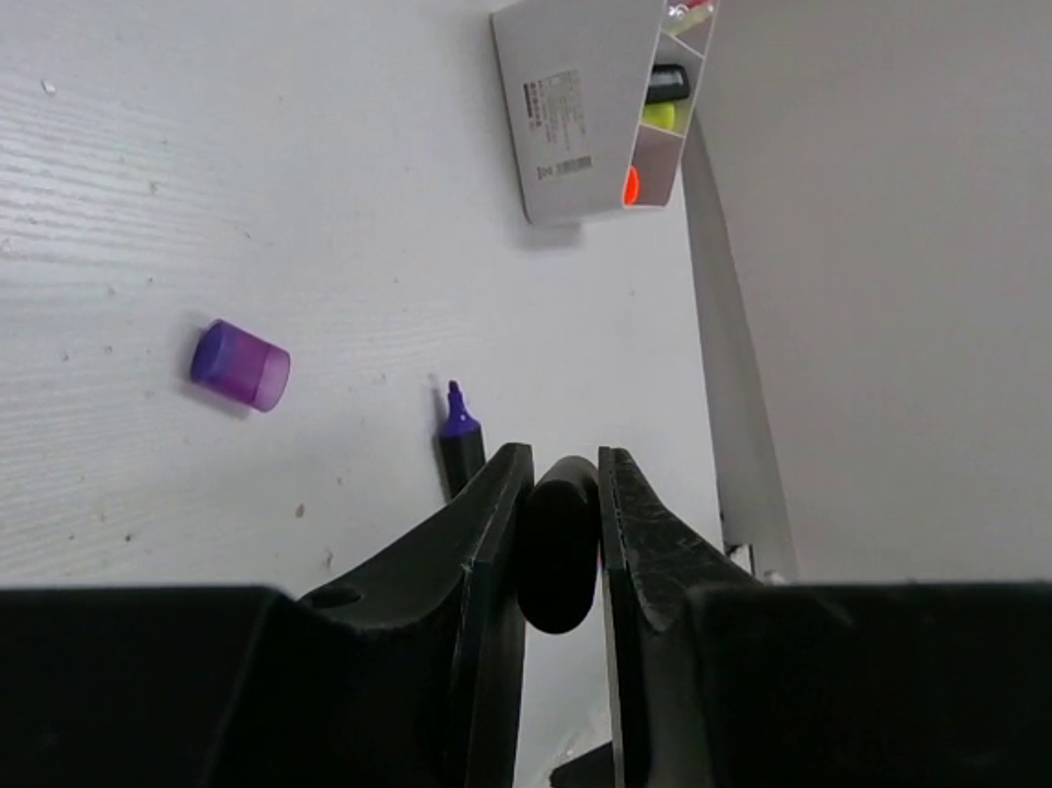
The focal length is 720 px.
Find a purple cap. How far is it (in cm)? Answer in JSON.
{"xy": [239, 366], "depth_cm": 26.5}
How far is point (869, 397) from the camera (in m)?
0.84
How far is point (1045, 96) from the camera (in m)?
0.76
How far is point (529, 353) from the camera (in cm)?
47.7
